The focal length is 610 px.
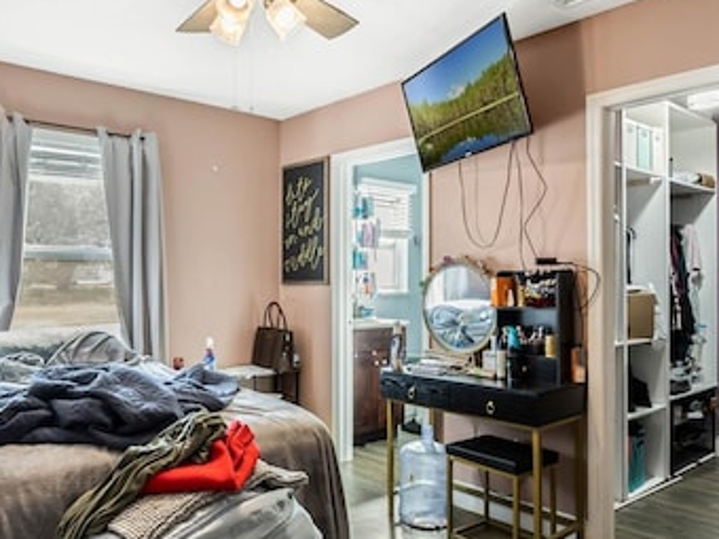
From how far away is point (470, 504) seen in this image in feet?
11.0

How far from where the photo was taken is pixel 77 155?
12.4ft

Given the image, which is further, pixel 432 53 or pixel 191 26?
pixel 432 53

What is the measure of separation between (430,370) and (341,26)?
5.74 feet

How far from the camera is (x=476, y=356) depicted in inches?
128

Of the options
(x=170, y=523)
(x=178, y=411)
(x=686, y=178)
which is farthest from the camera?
(x=686, y=178)

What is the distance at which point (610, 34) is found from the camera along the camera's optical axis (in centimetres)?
289

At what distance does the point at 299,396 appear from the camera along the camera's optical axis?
451 centimetres

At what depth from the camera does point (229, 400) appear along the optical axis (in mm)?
2435

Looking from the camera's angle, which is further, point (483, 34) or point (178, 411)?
point (483, 34)

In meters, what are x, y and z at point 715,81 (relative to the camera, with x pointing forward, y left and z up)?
(2.56, -1.43, 0.75)

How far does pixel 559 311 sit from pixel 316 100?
2.30 m

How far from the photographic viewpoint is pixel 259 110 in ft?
14.8

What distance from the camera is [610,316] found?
2.90 meters

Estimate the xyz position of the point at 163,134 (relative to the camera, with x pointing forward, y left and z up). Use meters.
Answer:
(4.12, 1.34, 0.92)

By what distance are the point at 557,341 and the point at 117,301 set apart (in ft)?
8.68

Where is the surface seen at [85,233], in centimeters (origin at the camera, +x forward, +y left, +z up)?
(381, 176, 23)

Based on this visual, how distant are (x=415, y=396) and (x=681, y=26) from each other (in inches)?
79.4

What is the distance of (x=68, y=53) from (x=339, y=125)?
5.76 feet

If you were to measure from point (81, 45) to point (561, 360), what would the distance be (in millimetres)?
2956

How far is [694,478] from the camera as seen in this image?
12.8ft

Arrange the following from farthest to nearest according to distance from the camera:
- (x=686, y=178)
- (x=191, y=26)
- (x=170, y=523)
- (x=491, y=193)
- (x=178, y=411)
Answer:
(x=686, y=178) > (x=491, y=193) > (x=191, y=26) > (x=178, y=411) > (x=170, y=523)
